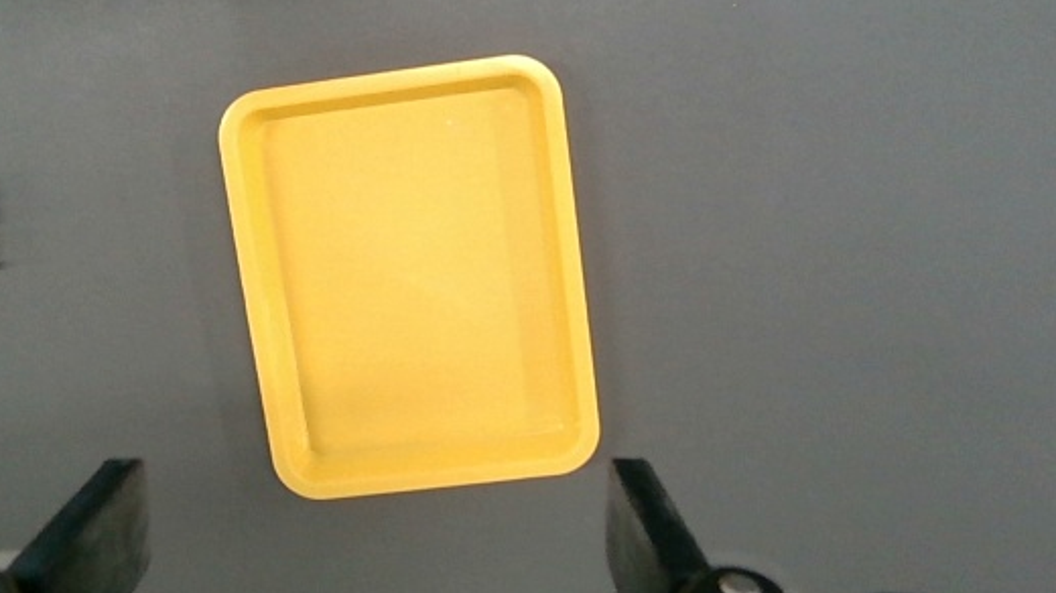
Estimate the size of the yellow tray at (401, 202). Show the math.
Physical size ≈ 33.5 cm
Edge pixels: (385, 73), (436, 486)
Apparent size = √((436 − 385)² + (486 − 73)²) = 416 px
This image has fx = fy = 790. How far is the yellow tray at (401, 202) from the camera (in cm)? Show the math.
Distance from the camera = focal length × physical size / apparent size = 790 × 33.5 / 416 = 63.6 cm
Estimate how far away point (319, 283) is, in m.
0.647
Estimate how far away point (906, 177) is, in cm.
60.9
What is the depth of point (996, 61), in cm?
59.4
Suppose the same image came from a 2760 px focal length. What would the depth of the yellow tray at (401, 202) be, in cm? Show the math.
Distance from the camera = focal length × physical size / apparent size = 2760 × 33.5 / 416 = 222.3 cm
